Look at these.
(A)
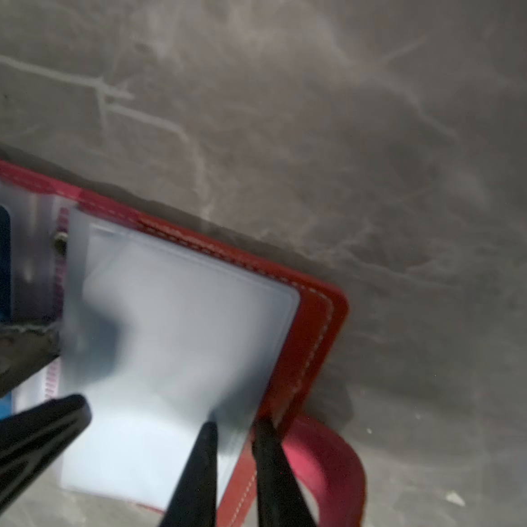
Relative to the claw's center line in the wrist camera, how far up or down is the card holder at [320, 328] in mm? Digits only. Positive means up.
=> 36
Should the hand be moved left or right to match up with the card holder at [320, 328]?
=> right
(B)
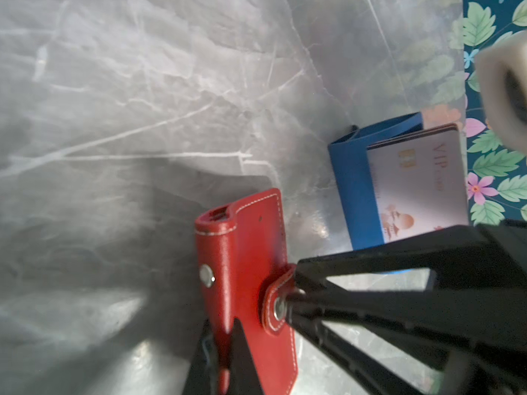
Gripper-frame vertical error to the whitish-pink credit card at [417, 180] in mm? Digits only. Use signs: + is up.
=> 15
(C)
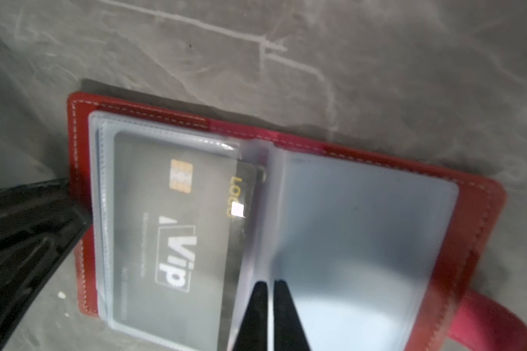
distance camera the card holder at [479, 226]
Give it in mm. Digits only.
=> 89
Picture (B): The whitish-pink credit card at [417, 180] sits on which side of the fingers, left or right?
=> right
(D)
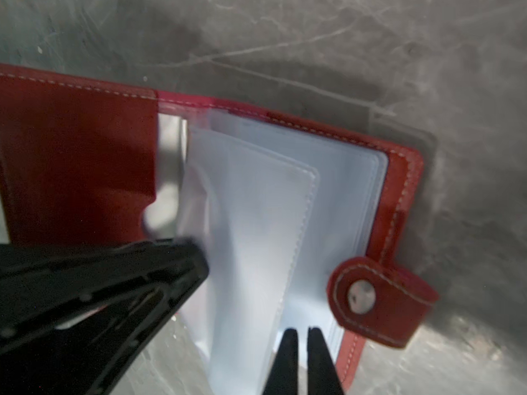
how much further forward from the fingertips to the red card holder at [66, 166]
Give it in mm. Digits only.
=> 37
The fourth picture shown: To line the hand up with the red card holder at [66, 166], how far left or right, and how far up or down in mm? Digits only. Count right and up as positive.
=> (-88, 45)
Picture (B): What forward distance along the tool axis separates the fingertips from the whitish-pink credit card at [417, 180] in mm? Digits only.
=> 93
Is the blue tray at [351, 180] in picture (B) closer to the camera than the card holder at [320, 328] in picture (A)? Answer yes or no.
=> no
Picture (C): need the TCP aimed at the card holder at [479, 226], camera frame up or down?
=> up
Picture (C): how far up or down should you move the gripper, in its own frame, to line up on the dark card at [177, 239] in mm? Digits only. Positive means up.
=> 9
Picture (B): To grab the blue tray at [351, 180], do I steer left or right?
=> right
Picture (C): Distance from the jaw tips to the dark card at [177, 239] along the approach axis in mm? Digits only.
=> 17
